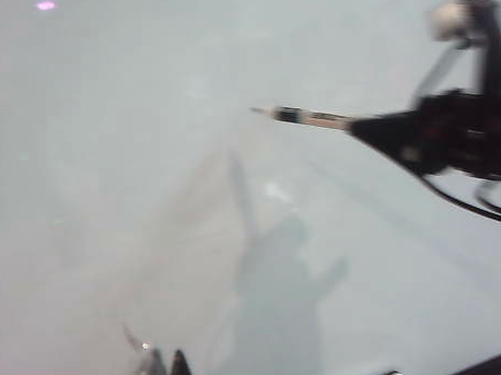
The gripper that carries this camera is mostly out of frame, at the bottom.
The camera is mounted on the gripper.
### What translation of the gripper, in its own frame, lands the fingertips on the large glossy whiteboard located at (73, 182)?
left: 13.7 cm, down: 17.9 cm, forward: 37.4 cm

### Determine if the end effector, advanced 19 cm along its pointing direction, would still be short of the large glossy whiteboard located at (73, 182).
yes

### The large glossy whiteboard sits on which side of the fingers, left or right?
left

